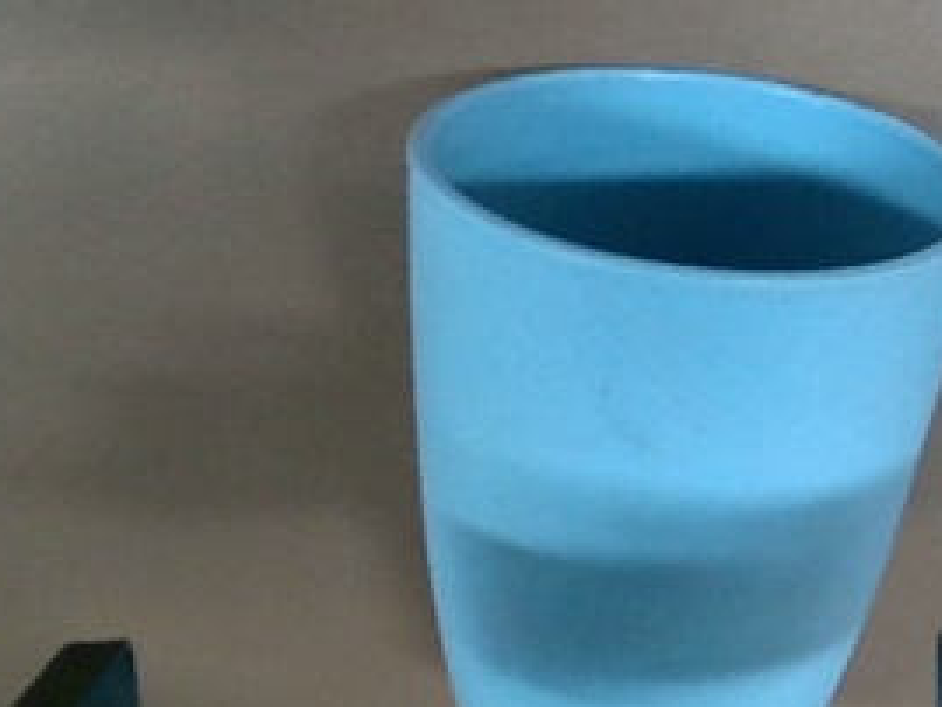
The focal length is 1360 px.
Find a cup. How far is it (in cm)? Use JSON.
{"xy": [688, 274], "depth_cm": 16.7}
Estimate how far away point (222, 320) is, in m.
0.239
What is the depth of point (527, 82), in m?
0.222
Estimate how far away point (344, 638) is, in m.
0.257
